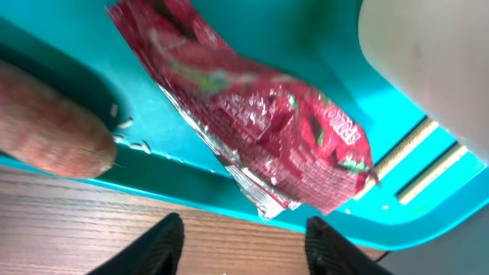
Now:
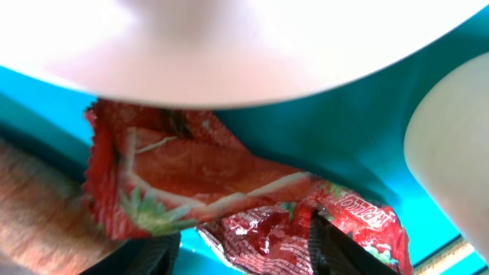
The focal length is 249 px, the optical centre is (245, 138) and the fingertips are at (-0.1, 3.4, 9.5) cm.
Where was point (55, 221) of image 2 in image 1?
[47, 119]
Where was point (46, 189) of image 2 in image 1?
[32, 90]
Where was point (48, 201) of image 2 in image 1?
[36, 99]
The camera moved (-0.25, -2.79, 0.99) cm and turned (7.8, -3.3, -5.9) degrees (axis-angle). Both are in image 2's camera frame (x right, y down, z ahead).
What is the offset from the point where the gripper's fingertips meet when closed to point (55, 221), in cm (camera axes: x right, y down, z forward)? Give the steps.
Same point in image 1: (47, 119)
Lens distortion: small
Without the rotation = (47, 119) rotated by (-7.8, 3.3, 5.9) degrees = (72, 134)
Disparity in y = 134 - 221 = -87 px
Pixels from centre = 134 - 138 = -4 px
Depth = (focal length · move down - pixels from centre · move ahead) / disparity = (249 · (-2.79) - (-4) · 0.99) / (-87) = (-694.71 - (-3.96)) / (-87) = -690.75 / (-87) = 7.9 cm
Right of the camera = (x - centre x) · depth / focal length = (55 - 245) · 7.9 / 249 = -6.0 cm
Down from the camera = (y - centre y) · depth / focal length = (221 - 138) · 7.9 / 249 = 2.6 cm
Offset = (right, down, depth) - fingertips = (-6.0, 2.6, 7.9) - (-0.1, 3.4, 9.5) = (-5.9, -0.8, -1.6) cm
Would closing now pinch that exact spot? no
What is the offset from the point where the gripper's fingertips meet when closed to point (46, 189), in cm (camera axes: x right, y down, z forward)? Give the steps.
Same point in image 1: (32, 90)
Lens distortion: small
Without the rotation = (32, 90) rotated by (-7.8, 3.3, 5.9) degrees = (64, 106)
Disparity in y = 106 - 189 = -83 px
Pixels from centre = 106 - 138 = -32 px
Depth = (focal length · move down - pixels from centre · move ahead) / disparity = (249 · (-2.79) - (-32) · 0.99) / (-83) = (-694.71 - (-31.68)) / (-83) = -663.03 / (-83) = 8.0 cm
Right of the camera = (x - centre x) · depth / focal length = (46 - 245) · 8.0 / 249 = -6.4 cm
Down from the camera = (y - centre y) · depth / focal length = (189 - 138) · 8.0 / 249 = 1.6 cm
Offset = (right, down, depth) - fingertips = (-6.4, 1.6, 8.0) - (-0.1, 3.4, 9.5) = (-6.3, -1.8, -1.5) cm
Would closing now pinch that exact spot? no
